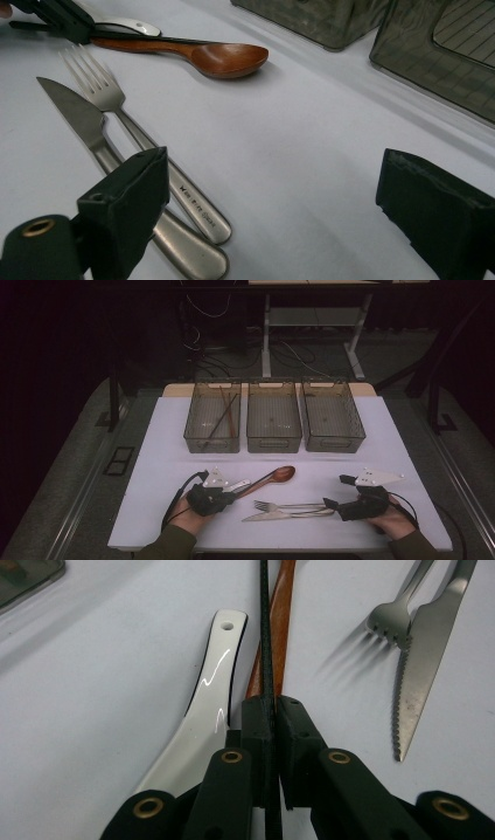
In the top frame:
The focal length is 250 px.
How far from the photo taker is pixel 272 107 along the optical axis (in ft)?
0.576

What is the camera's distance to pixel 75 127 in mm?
173

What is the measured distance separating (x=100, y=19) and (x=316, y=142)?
25.0cm

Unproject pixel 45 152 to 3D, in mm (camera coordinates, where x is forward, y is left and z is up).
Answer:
(166, 133, -8)

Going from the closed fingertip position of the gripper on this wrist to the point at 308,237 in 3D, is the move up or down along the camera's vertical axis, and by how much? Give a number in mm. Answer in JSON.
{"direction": "down", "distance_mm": 40}

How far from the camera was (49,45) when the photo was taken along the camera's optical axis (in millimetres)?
256

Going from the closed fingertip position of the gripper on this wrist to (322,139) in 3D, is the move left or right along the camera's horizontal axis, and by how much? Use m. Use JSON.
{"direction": "right", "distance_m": 0.037}

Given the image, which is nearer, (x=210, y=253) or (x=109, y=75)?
(x=210, y=253)

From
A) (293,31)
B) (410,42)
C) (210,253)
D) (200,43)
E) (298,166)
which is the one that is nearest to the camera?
(210,253)

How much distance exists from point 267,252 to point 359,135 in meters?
0.089

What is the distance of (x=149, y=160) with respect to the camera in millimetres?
76

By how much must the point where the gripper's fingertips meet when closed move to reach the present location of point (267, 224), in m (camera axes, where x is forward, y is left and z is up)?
(0.013, -0.001, -0.035)

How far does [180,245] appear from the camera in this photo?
0.389 feet

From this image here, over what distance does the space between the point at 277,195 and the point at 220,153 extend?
4.3cm

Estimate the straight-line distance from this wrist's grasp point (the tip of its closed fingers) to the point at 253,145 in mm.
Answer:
44

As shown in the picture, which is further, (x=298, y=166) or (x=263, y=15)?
(x=263, y=15)

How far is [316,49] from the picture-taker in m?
0.215

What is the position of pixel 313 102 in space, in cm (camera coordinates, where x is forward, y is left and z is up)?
(17.6, -4.6, 2.5)

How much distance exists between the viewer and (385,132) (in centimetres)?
15.5

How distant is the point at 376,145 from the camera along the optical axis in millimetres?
150

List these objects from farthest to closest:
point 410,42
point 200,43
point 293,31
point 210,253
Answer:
point 293,31 → point 200,43 → point 410,42 → point 210,253

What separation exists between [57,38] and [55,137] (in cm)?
15.4

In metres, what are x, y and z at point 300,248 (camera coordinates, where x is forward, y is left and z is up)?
(0.117, -0.025, -0.050)

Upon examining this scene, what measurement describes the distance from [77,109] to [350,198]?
7.61 inches

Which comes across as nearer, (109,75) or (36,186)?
(36,186)

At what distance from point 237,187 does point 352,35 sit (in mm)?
160

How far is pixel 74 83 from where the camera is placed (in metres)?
0.212
